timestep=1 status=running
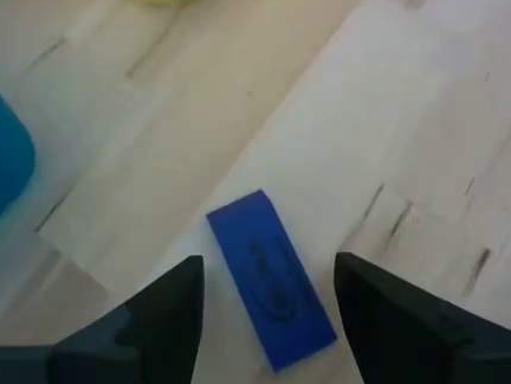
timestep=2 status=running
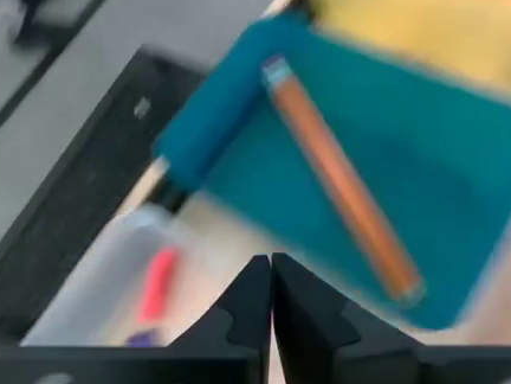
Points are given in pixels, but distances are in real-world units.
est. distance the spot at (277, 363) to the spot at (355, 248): 8.9 centimeters
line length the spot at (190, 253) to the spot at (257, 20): 16.3 centimeters
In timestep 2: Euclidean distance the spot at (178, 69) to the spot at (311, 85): 45.3 centimeters
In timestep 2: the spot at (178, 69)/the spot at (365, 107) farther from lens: the spot at (178, 69)
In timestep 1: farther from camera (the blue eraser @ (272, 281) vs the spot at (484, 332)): the blue eraser @ (272, 281)
